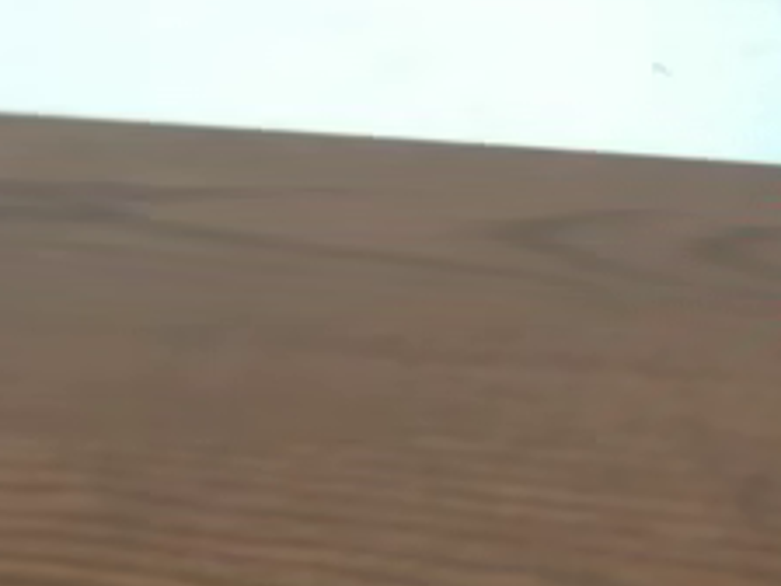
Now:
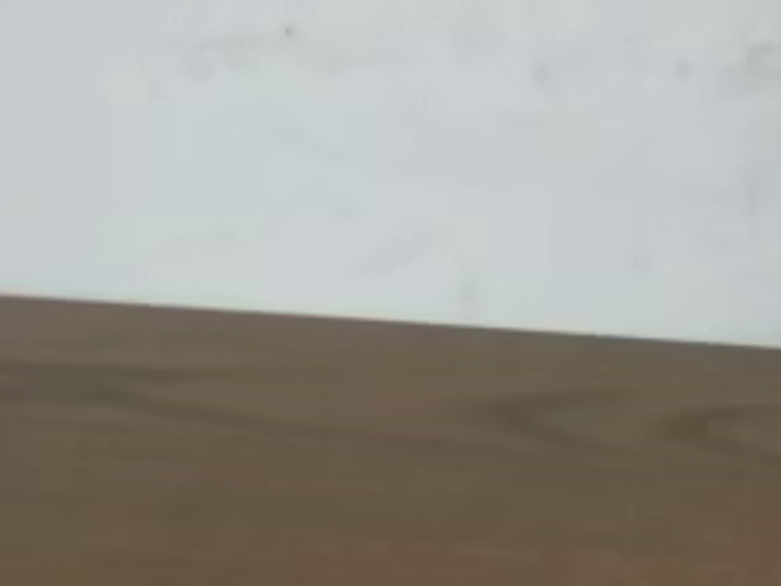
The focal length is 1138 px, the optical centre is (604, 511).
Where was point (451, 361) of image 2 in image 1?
[461, 180]
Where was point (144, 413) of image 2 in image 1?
[136, 234]
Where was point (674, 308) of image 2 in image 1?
[699, 123]
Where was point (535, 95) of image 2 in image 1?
out of view
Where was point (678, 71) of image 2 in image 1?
out of view
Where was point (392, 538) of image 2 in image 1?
[400, 363]
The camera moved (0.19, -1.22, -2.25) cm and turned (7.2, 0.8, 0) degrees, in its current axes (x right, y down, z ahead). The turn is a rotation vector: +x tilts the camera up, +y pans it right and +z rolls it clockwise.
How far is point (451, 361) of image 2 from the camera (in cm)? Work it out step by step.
In image 1: (461, 180)
Lens distortion: small
Without the rotation = (461, 180) rotated by (-7.2, -0.8, 0) degrees = (449, 330)
Disparity in y = 330 − 361 = -31 px
Pixels from centre = 330 − 511 = -181 px
Depth = (focal length × move down − pixels from centre × move ahead) / disparity = (1138 × (-1.22) − (-181) × (-2.25)) / (-31) = (-1388.36 − 407.25) / (-31) = -1795.61 / (-31) = 57.9 cm
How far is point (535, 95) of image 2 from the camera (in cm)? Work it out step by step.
In image 1: out of view, so can't triangulate
Depth by eye ≈ 54.3 cm
